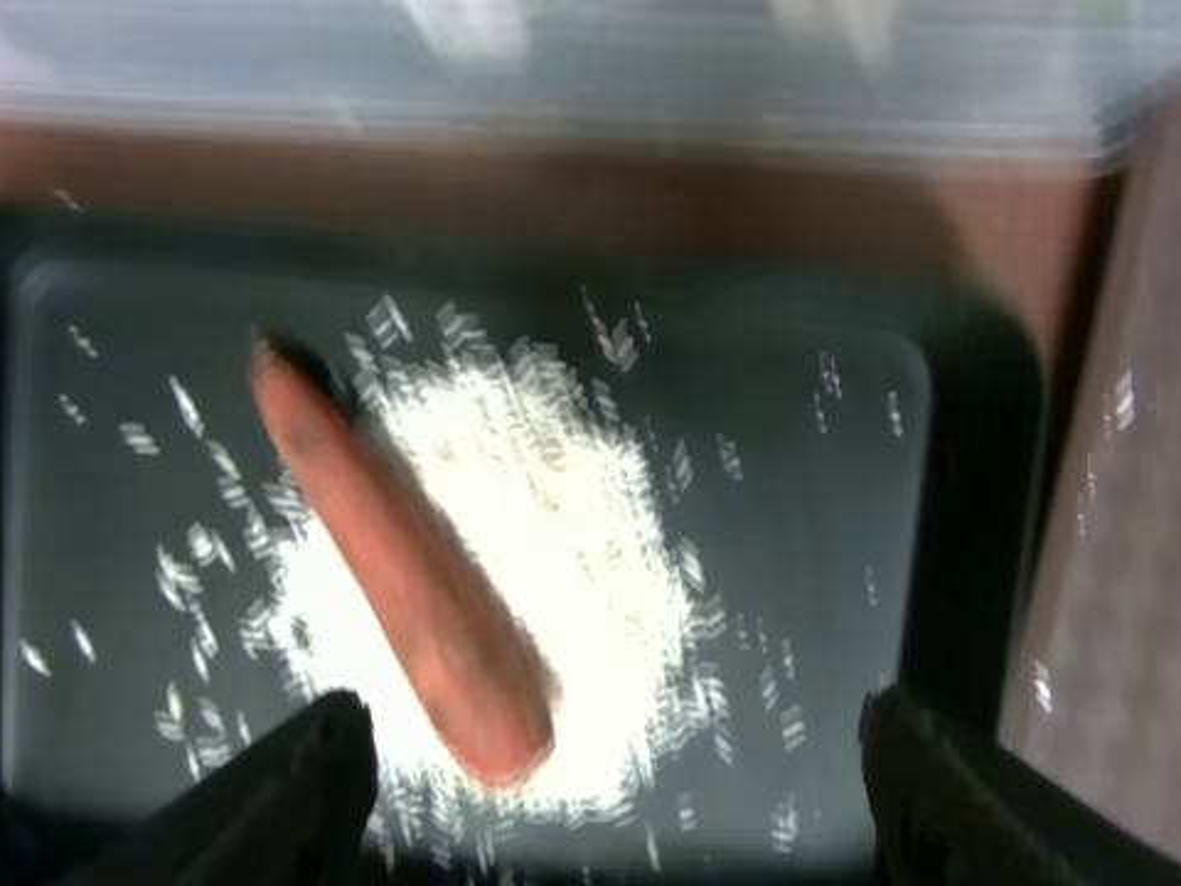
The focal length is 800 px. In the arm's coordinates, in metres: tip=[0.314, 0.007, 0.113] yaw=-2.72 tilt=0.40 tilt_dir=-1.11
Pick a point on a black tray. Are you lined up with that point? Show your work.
Black tray: at (1, 766)
Going straight down, the gripper lands at: (614, 541)
Offset right in the image ≈ -0.173 m
Offset up in the image ≈ -0.069 m
Image right, in the arm's axes = (cos(yaw), sin(yaw)) = (cos(-2.72), sin(-2.72)) = (-0.912, -0.409)
Image up, in the arm's axes = (-sin(yaw), cos(yaw)) = (0.409, -0.912)
Move = offset right * image right + offset up * image up = -0.173 * (-0.912, -0.409) + (-0.069) * (0.409, -0.912) = (0.130, 0.134) m
Goal = tip + move = (0.314, 0.007) + (0.130, 0.134) = (0.444, 0.141) m
Length of the move = sqrt(0.130^2 + 0.134^2) = 0.187 m
Lined up (within 0.02 m)? 0.187 >= 0.02, so no
